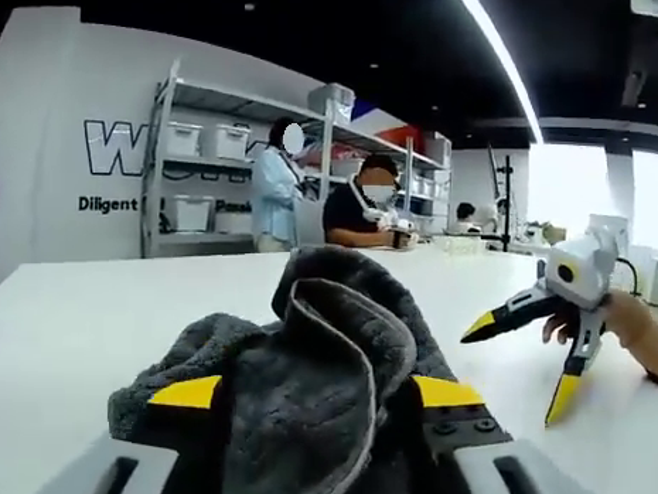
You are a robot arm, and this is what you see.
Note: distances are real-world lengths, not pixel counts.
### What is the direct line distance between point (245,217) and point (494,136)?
5.40 m

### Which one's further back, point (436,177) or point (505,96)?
point (436,177)

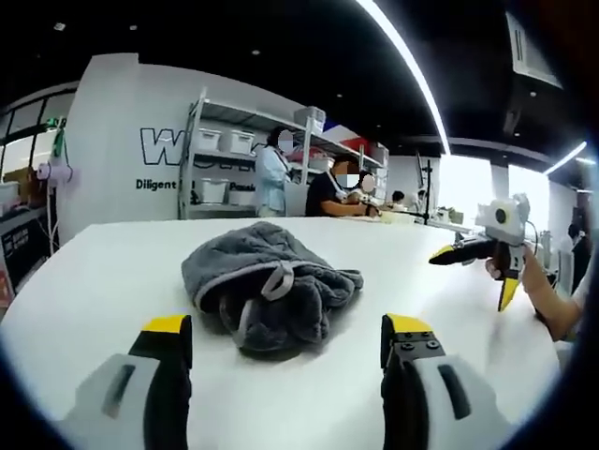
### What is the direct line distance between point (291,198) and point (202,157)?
1.37 m

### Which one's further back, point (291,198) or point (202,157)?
point (202,157)

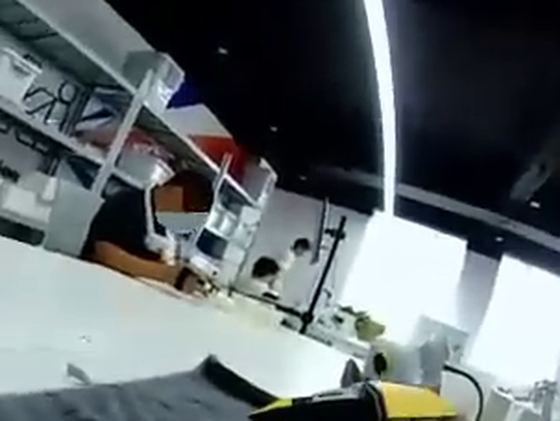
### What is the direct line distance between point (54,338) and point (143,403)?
0.15 m

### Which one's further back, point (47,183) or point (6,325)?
point (47,183)

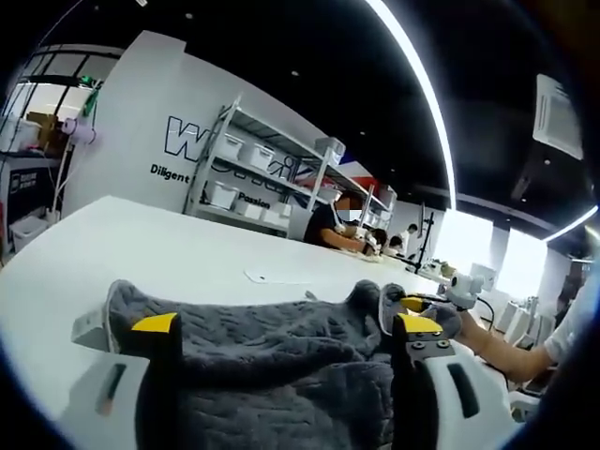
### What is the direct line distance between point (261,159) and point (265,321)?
2.06 m

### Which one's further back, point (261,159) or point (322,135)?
point (322,135)

